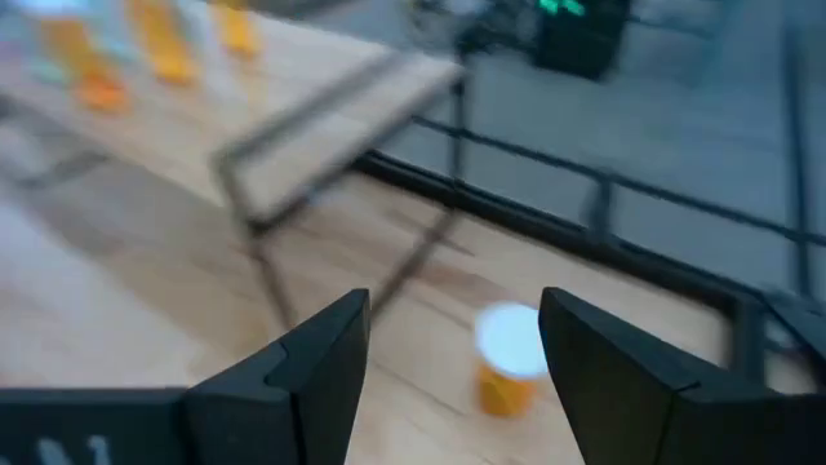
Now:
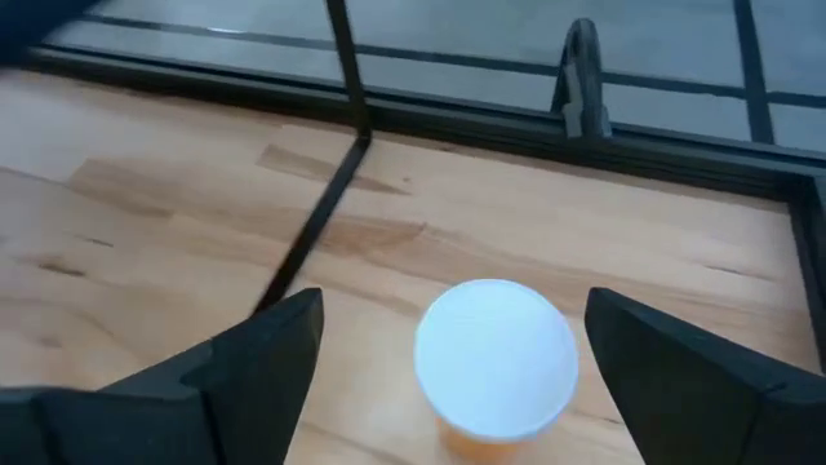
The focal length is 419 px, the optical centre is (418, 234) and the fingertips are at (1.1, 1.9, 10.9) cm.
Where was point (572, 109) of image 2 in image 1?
[595, 227]
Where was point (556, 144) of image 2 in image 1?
[580, 245]
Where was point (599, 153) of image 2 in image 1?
[609, 256]
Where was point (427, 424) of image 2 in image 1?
[467, 383]
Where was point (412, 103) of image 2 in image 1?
[488, 199]
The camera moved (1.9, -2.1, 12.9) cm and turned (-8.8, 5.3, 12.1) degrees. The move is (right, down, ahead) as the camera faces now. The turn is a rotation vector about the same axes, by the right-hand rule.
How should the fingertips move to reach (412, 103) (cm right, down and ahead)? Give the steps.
Match in image 1: (488, 199)
Lens distortion: small
With the camera's turn undone = (488, 199) rotated by (8.8, -5.3, -12.1) degrees = (434, 124)
Parallax in x = 434 - 412 = 22 px
Pixels from centre = 434 - 418 = 16 px
Depth = (focal length · move right - pixels from centre · move ahead) / parallax = (419 · 1.9 - 16 · 12.9) / 22 = (796.1 - 206.4) / 22 = 589.7 / 22 = 26.8 cm
Right of the camera = (x - centre x) · depth / focal length = (412 - 418) · 26.8 / 419 = -0.4 cm
Down from the camera = (y - centre y) · depth / focal length = (103 - 234) · 26.8 / 419 = -8.4 cm
Offset = (right, down, depth) - fingertips = (-0.4, -8.4, 26.8) - (1.1, 1.9, 10.9) = (-1.5, -10.3, 15.9) cm
Between the fingers? no
